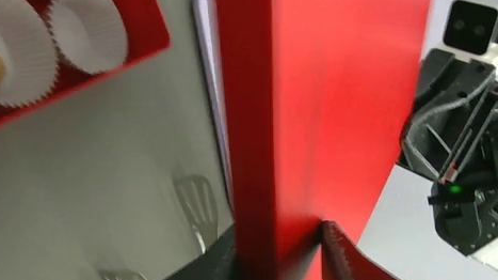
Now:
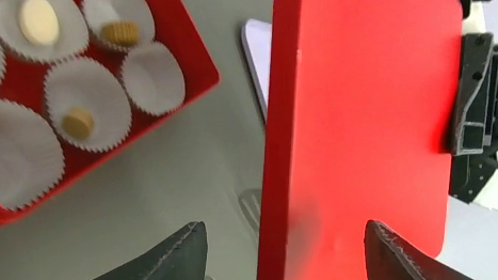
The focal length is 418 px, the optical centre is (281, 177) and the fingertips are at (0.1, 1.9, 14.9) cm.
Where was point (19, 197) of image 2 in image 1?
out of view
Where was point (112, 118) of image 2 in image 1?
[31, 68]
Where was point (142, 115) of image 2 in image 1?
[71, 72]
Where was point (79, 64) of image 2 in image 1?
out of view
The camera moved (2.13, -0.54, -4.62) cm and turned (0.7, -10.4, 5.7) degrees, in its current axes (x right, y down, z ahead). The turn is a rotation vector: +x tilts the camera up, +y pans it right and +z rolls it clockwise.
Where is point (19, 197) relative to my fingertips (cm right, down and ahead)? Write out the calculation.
In image 1: out of view, so can't triangulate
Depth by eye ≈ 26.5 cm
Right of the camera ≈ -16.8 cm
Down from the camera ≈ 1.3 cm
From the fingertips = (right, down, depth) − fingertips = (-16.8, 1.3, 26.5) − (0.1, 1.9, 14.9) = (-16.9, -0.6, 11.6) cm
If I closed now, would that point be between the fingertips? no
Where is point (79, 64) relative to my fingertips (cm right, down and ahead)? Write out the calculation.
In image 1: out of view, so can't triangulate
Depth by eye ≈ 31.8 cm
Right of the camera ≈ -15.6 cm
Down from the camera ≈ -8.6 cm
From the fingertips = (right, down, depth) − fingertips = (-15.6, -8.6, 31.8) − (0.1, 1.9, 14.9) = (-15.7, -10.5, 16.9) cm
If I closed now, would that point be between the fingertips? no
